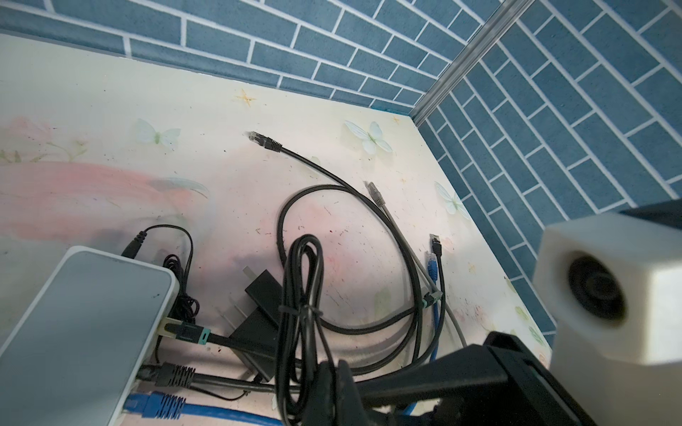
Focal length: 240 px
**Question:** What distance is point [523, 170] from the camera at (centimeters)?
**Answer:** 52.9 cm.

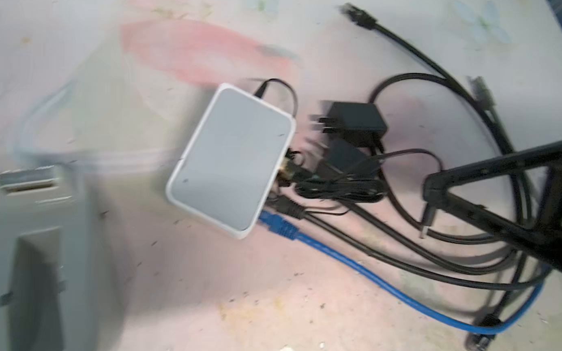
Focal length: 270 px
**Question:** What distance is point [202, 129] from the camera at (centimeters)?
**Answer:** 21.5 cm.

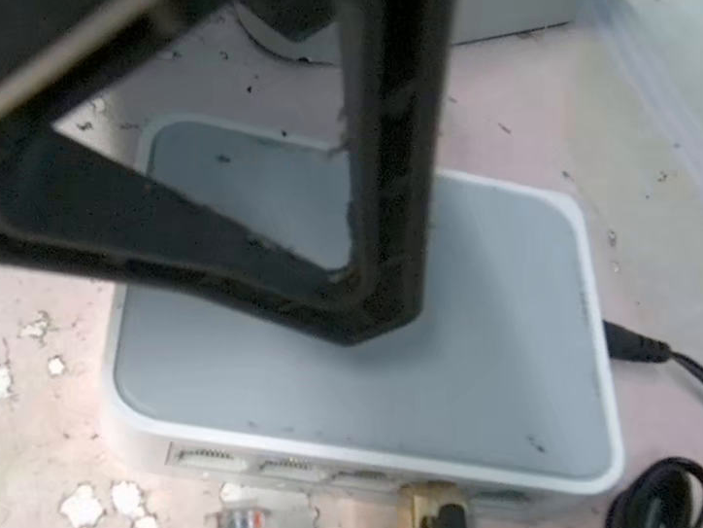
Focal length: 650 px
**Question:** What distance is point [645, 147] from the camera at (centimeters)?
**Answer:** 23.0 cm.

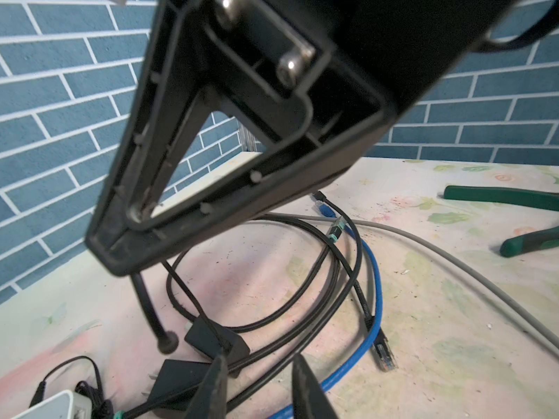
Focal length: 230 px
**Question:** What distance is point [84, 213] from the camera at (centimeters)?
**Answer:** 41.4 cm.

